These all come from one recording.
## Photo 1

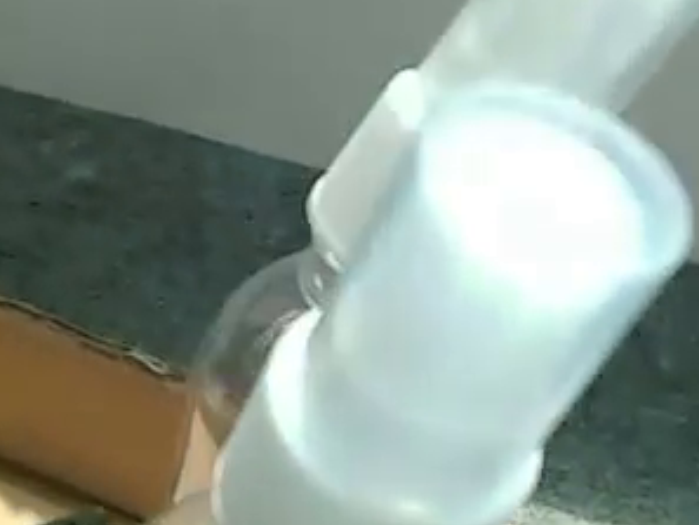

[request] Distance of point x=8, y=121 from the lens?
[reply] 29.9 cm
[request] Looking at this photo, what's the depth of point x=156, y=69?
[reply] 30.3 cm
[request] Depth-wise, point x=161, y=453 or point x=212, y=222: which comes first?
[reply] Point x=161, y=453
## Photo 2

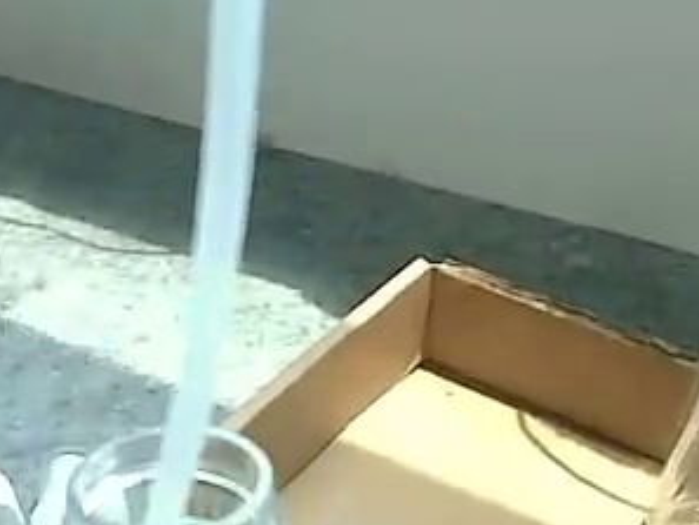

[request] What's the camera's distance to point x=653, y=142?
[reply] 44.9 cm
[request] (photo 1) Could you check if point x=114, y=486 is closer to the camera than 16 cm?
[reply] No
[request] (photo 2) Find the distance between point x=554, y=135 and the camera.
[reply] 46.3 cm
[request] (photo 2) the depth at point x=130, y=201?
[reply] 46.9 cm
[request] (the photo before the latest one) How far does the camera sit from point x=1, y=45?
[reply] 30.4 cm
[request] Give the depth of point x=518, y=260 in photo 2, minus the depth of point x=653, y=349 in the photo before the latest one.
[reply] 16.1 cm
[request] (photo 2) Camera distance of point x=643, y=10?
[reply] 42.6 cm
